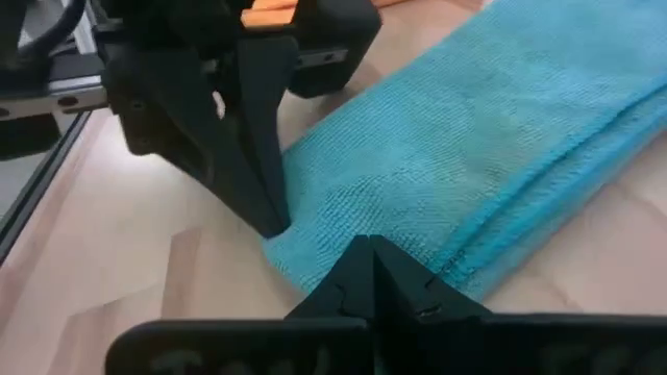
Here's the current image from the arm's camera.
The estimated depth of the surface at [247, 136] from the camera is 13.9 centimeters.
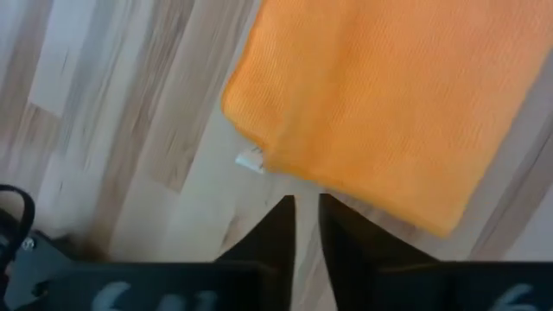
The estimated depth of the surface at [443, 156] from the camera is 14.8 centimeters.
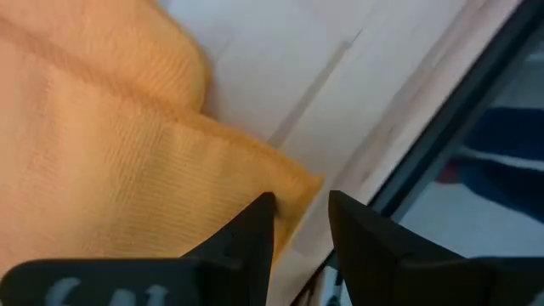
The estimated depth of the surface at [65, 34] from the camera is 10.5 centimeters.
